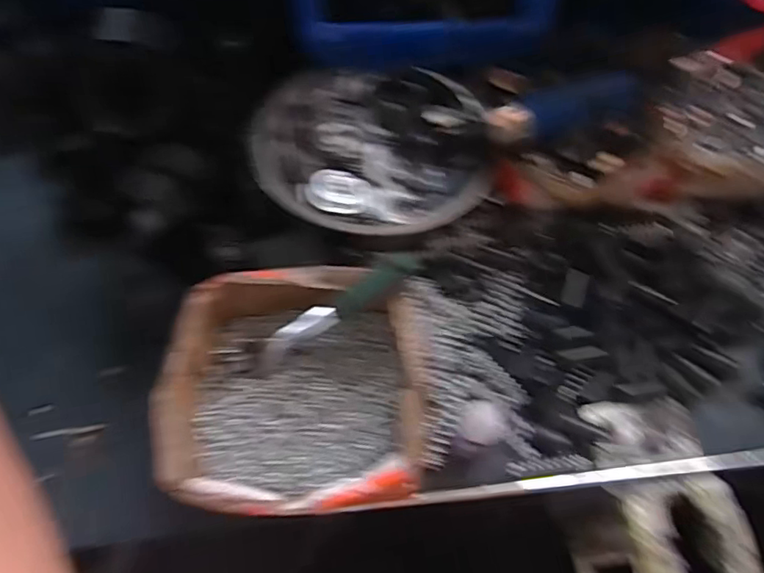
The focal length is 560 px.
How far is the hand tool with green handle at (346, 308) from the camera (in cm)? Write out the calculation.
Edges: (256, 365), (417, 253)
Physical size ≈ 13.5 cm
Size in pixels = √((417 − 256)² + (365 − 253)²) = 196 px
Distance from the camera = focal length × physical size ÷ size in pixels = 560 × 13.5 ÷ 196 = 38.6 cm
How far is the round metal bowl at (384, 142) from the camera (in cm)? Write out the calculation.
Edges: (245, 148), (488, 148)
Physical size ≈ 20.0 cm
Size in pixels = 488 − 245 = 243 px
Distance from the camera = focal length × physical size ÷ size in pixels = 560 × 20.0 ÷ 243 = 46.1 cm
